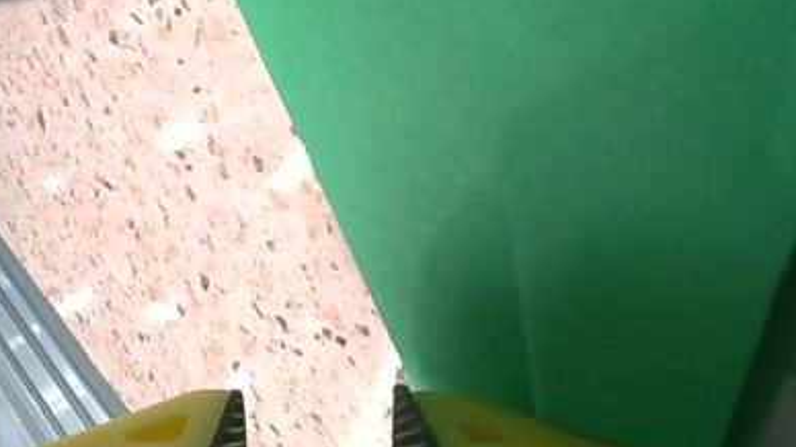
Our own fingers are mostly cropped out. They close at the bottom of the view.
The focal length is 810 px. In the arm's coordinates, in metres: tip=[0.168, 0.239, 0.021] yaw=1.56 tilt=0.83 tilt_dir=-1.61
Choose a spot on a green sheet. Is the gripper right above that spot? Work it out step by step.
Green sheet: at (577, 29)
Going straight down, the gripper lands at: (408, 367)
Gap right in the image ~ 0.018 m
Gap up in the image ~ 0.049 m
Image right, in the arm's axes = (cos(yaw), sin(yaw)) = (cos(1.56), sin(1.56)) = (0.011, 1.000)
Image up, in the arm's axes = (-sin(yaw), cos(yaw)) = (-1.000, 0.011)
Move = gap right * image right + gap up * image up = 0.018 * (0.011, 1.000) + 0.049 * (-1.000, 0.011) = (-0.049, 0.019) m
Goal = tip + move = (0.168, 0.239) + (-0.049, 0.019) = (0.119, 0.258) m
Length of the move = sqrt((-0.049)**2 + 0.019**2) = 0.053 m
Lined up (within 0.02 m)? 0.053 >= 0.02, so no
